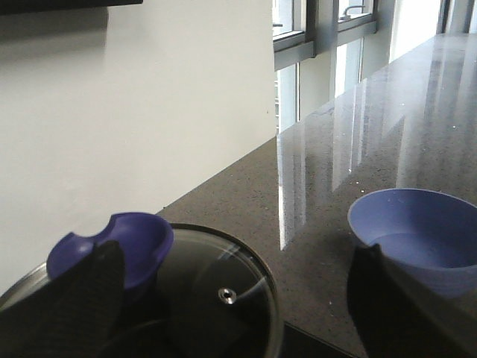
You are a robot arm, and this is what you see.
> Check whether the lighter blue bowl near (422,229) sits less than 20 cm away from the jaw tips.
no
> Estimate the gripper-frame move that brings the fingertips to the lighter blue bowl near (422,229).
22.1 cm right, 15.4 cm down, 28.3 cm forward
